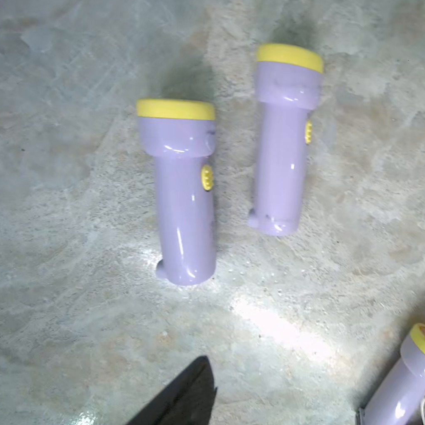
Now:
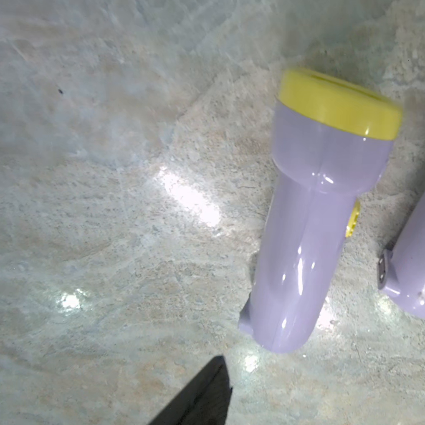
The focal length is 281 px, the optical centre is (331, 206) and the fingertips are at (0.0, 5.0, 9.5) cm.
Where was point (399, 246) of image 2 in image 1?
[255, 195]
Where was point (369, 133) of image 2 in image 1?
[191, 117]
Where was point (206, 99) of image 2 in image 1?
[110, 134]
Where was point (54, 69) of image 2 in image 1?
[17, 138]
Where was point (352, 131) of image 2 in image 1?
[181, 117]
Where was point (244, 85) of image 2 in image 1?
[131, 120]
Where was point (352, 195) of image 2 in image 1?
[198, 158]
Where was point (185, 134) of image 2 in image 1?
[102, 158]
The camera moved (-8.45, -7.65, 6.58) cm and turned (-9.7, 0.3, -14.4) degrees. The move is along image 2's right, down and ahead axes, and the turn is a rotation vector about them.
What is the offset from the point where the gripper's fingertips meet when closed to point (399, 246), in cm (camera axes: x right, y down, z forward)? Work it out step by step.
Match in image 1: (255, 195)
Lens distortion: small
Corrected for the turn = (255, 195) rotated by (9.7, -0.3, 14.4) degrees = (263, 128)
Parallax in x = 263 − 399 = -136 px
Pixels from centre = 263 − 331 = -68 px
Depth = (focal length × move right − pixels from centre × move ahead) ÷ parallax = (281 × (-8.45) − (-68) × 6.58) ÷ (-136) = (-2374.45 − (-447.44)) ÷ (-136) = -1927.01 ÷ (-136) = 14.2 cm
Right of the camera = (x − centre x) × depth ÷ focal length = (399 − 331) × 14.2 ÷ 281 = 3.4 cm
Down from the camera = (y − centre y) × depth ÷ focal length = (246 − 206) × 14.2 ÷ 281 = 2.0 cm
Offset = (right, down, depth) − fingertips = (3.4, 2.0, 14.2) − (0.0, 5.0, 9.5) = (3.4, -3.0, 4.7) cm
Would closing now pinch that exact spot? no
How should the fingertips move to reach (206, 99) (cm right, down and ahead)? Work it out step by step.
Match in image 1: (110, 134)
Lens distortion: small
Corrected for the turn = (110, 134) rotated by (9.7, -0.3, 14.4) degrees = (123, 21)
Parallax in x = 123 − 206 = -83 px
Pixels from centre = 123 − 331 = -208 px
Depth = (focal length × move right − pixels from centre × move ahead) ÷ parallax = (281 × (-8.45) − (-208) × 6.58) ÷ (-83) = (-2374.45 − (-1368.64)) ÷ (-83) = -1005.81 ÷ (-83) = 12.1 cm
Right of the camera ≈ -5.3 cm
Down from the camera ≈ -4.3 cm
Offset = (right, down, depth) − fingertips = (-5.3, -4.3, 12.1) − (0.0, 5.0, 9.5) = (-5.3, -9.3, 2.6) cm
Would closing now pinch that exact spot? no
